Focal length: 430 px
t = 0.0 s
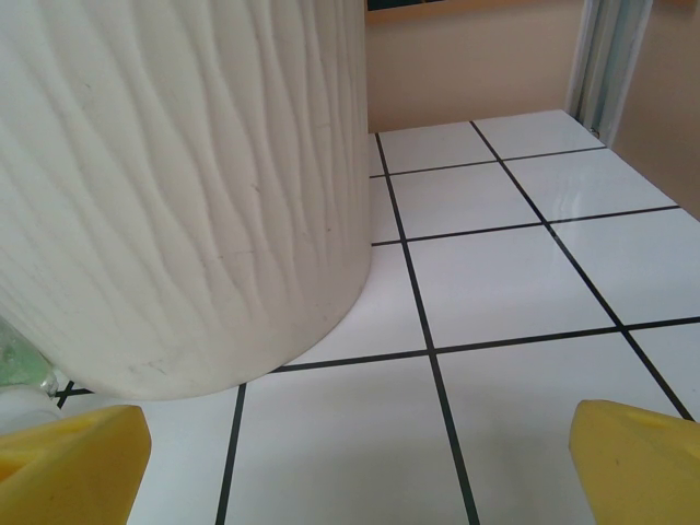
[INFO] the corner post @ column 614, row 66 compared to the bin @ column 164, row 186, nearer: the bin
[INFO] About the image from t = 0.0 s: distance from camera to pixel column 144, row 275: 0.165 m
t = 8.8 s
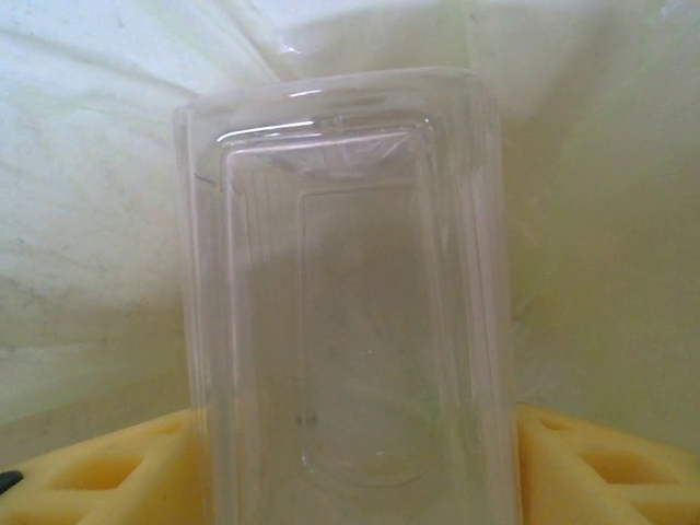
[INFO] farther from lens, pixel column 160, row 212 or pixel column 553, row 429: pixel column 160, row 212
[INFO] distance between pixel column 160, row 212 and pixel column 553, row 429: 0.118 m
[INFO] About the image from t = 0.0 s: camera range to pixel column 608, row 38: 0.399 m
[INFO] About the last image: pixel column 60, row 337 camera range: 0.139 m
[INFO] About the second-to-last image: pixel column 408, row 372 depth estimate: 0.219 m
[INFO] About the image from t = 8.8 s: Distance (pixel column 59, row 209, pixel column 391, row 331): 0.097 m
